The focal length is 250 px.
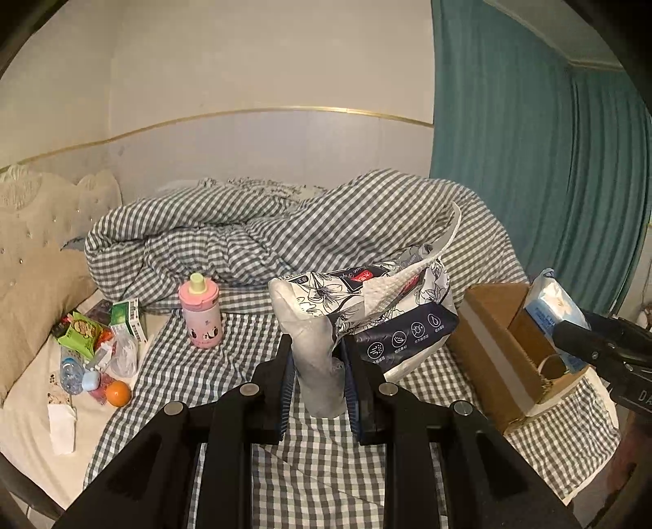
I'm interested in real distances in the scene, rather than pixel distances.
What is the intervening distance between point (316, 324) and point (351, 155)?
4.323 feet

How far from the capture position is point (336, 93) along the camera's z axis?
3.453ft

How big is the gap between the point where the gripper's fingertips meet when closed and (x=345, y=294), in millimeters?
31

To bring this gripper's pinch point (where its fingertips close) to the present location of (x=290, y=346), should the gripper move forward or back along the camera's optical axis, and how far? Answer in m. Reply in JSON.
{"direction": "back", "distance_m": 0.023}

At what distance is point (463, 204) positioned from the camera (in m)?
0.622

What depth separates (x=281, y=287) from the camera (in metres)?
0.129

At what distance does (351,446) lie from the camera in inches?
12.74

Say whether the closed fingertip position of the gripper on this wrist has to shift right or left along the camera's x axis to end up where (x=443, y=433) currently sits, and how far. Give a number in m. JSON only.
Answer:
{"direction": "right", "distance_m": 0.040}

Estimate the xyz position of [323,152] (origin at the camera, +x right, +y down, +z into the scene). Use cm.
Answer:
(3.9, -66.9, 121.6)

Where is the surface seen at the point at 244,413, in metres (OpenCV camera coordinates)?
(-0.022, 0.041, 0.067)

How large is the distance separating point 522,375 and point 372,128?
130.2cm

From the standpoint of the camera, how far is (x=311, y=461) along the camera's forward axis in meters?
0.294

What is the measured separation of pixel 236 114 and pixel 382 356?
1403 millimetres

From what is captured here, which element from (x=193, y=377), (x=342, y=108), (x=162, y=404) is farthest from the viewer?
(x=342, y=108)

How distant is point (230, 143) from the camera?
116.3 cm

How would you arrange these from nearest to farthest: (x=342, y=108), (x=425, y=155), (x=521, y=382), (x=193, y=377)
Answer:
(x=521, y=382)
(x=193, y=377)
(x=342, y=108)
(x=425, y=155)

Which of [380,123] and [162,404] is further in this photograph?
[380,123]

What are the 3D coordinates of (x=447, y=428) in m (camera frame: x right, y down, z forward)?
(0.041, 0.047, 0.060)

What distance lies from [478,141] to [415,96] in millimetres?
529

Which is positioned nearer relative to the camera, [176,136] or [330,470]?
[330,470]

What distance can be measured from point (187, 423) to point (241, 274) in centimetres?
49.8

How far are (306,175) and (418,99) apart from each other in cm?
79.9

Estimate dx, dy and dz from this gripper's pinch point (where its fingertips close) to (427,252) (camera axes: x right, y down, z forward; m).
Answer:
(0.068, -0.051, 0.013)

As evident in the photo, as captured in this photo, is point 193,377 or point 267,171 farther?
point 267,171

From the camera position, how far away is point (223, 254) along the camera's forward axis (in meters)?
0.546

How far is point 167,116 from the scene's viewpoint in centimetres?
103.8

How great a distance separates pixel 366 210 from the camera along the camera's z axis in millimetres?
523
